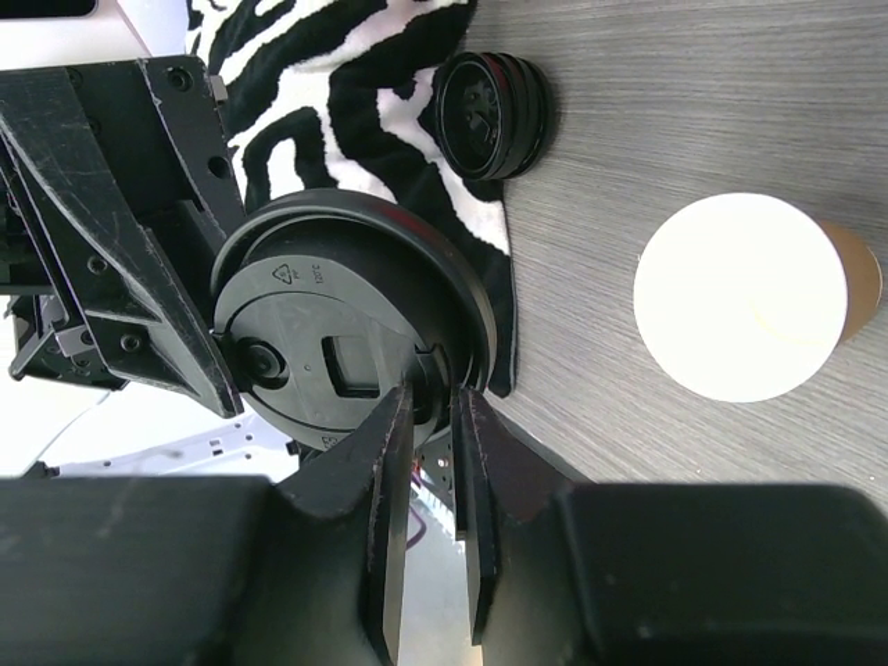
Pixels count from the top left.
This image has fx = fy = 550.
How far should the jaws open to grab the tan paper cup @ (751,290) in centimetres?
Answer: 8.7 cm
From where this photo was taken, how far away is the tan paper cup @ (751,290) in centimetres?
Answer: 22.3 cm
